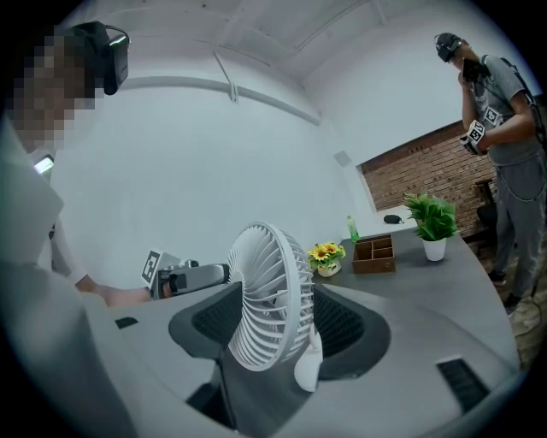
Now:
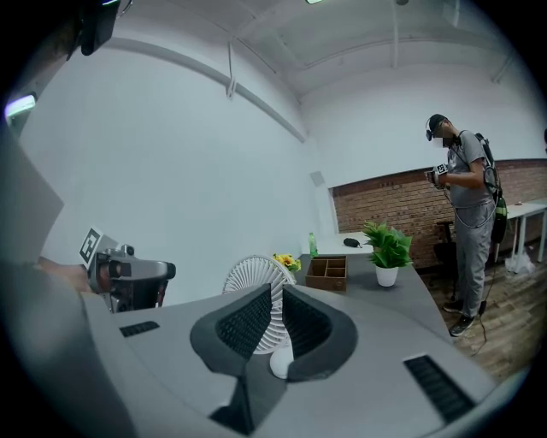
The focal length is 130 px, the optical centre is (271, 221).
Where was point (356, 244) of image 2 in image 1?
[398, 220]
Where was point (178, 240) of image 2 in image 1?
[226, 247]
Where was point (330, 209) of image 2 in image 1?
[362, 187]
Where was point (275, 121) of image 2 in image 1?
[285, 111]
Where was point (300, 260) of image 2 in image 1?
[343, 246]
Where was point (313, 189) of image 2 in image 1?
[340, 170]
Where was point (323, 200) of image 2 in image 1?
[353, 179]
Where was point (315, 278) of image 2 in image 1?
[362, 262]
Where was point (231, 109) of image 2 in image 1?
[241, 113]
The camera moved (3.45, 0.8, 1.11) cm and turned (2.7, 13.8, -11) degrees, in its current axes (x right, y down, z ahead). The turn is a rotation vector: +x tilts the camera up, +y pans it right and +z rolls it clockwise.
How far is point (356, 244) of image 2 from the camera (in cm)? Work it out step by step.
Match in image 1: (398, 220)
Lens distortion: too large to triangulate
Depth by eye ~ 106.1 cm
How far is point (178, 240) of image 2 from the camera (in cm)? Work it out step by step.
Match in image 1: (226, 247)
Lens distortion: too large to triangulate
Depth by eye ~ 39.5 cm
